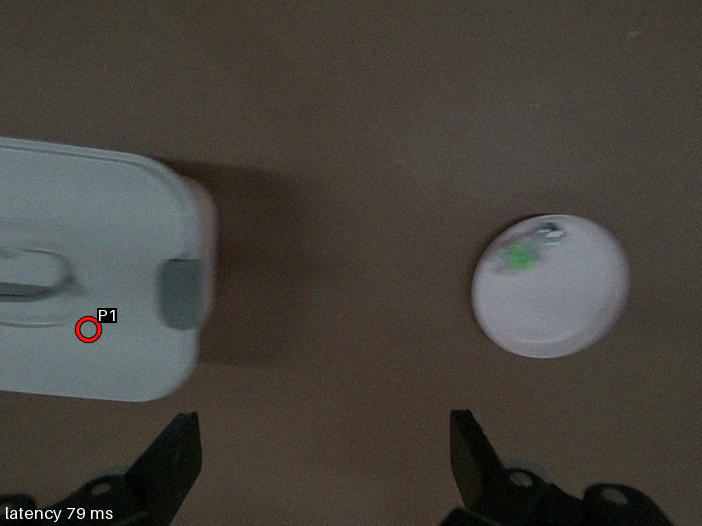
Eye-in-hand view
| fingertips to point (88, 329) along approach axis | 8.9 inches |
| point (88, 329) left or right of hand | left |
